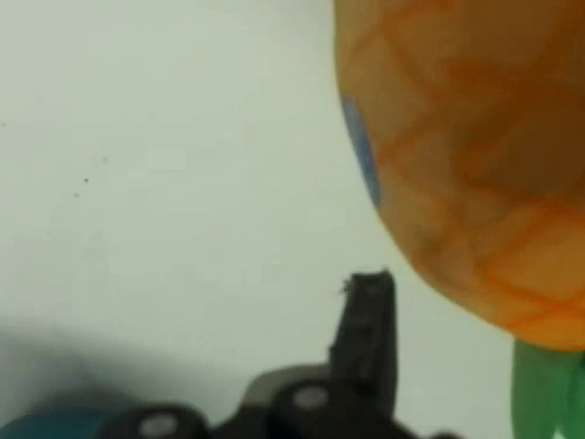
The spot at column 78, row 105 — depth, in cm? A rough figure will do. 27 cm
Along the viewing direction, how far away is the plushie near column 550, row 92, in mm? 137 mm
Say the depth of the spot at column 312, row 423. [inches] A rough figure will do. 4 in
